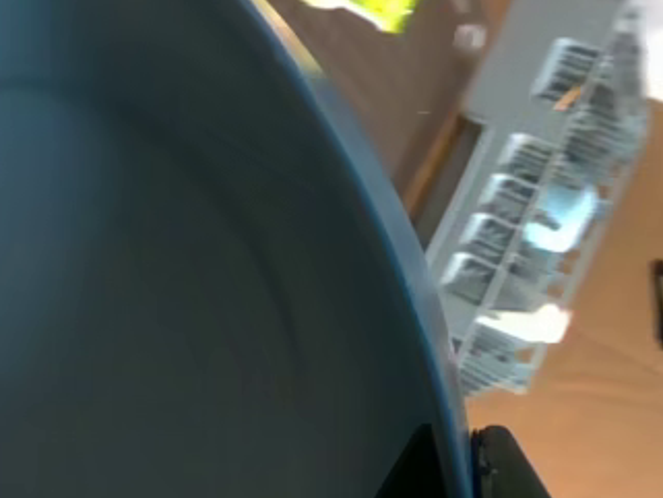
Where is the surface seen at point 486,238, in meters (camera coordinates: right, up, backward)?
(0.140, 0.009, -0.588)

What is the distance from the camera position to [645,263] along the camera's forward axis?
97.8 cm

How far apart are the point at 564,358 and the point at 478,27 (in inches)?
24.23

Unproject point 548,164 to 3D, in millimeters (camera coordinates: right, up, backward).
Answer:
(191, 75, -566)

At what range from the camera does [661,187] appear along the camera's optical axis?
98.4 cm

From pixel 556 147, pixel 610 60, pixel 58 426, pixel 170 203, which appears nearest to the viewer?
pixel 170 203

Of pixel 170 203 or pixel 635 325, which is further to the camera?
pixel 635 325

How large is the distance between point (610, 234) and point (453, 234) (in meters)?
0.525

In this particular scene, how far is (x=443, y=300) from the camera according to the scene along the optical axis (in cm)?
59.4

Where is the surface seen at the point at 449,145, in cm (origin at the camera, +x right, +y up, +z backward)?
(11.0, 9.6, -61.0)

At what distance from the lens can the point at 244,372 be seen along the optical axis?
0.432ft

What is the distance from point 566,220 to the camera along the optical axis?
0.787 m

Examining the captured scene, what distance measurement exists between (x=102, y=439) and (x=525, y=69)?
1.715ft

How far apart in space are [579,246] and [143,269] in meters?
0.824

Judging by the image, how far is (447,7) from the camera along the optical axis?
49.6 cm

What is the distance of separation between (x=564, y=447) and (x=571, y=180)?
43.0 centimetres

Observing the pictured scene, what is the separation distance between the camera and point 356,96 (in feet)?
1.485

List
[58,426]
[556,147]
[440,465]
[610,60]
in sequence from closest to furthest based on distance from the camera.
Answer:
1. [440,465]
2. [58,426]
3. [556,147]
4. [610,60]

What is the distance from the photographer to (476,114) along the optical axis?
596 mm

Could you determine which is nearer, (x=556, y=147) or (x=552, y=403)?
(x=556, y=147)

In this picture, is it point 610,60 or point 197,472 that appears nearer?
point 197,472

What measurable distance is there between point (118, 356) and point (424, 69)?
0.419 meters

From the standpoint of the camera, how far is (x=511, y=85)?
583mm
